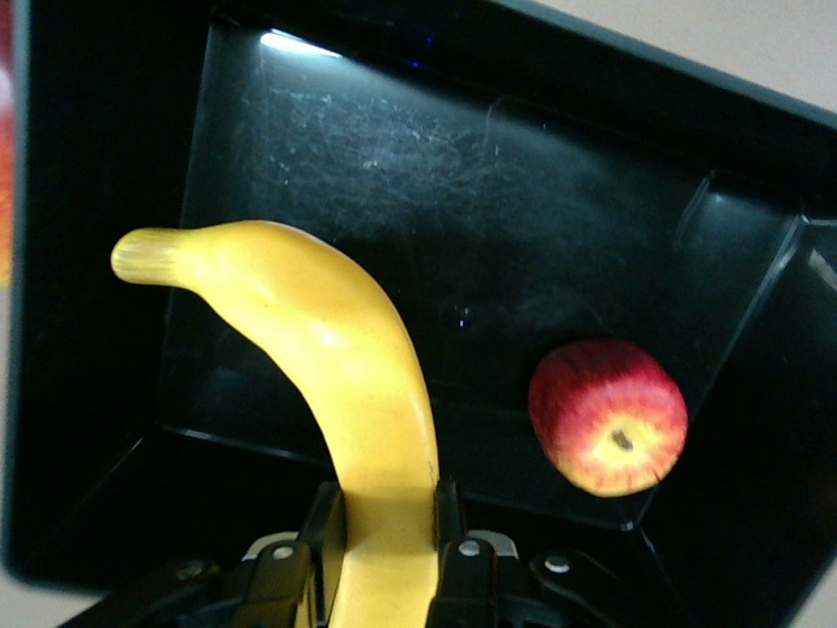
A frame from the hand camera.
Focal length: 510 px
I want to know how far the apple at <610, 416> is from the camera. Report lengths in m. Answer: 0.222
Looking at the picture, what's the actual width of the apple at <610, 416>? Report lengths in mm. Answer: 69
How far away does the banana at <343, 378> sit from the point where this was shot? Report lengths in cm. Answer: 14.2
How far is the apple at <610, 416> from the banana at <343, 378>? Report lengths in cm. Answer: 13.4
